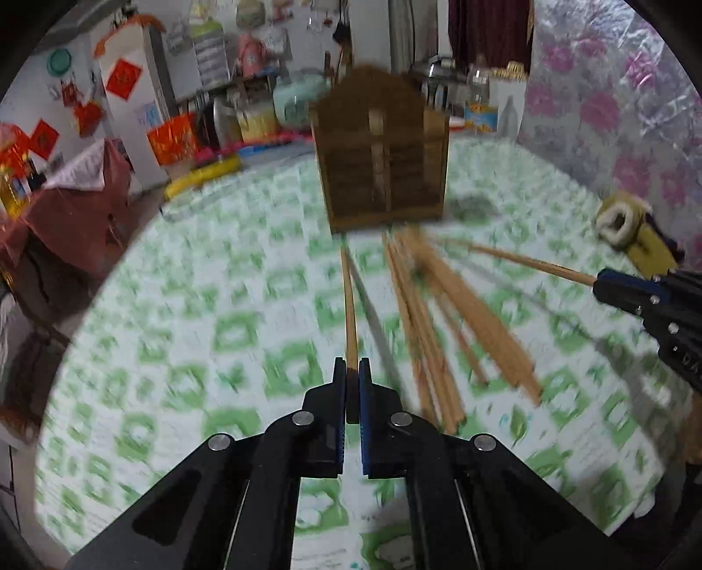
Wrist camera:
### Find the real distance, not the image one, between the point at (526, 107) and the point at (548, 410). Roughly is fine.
85 centimetres.

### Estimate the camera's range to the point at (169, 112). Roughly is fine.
146 centimetres.

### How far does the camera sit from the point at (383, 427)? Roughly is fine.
7 centimetres.

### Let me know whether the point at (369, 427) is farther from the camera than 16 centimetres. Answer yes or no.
No.

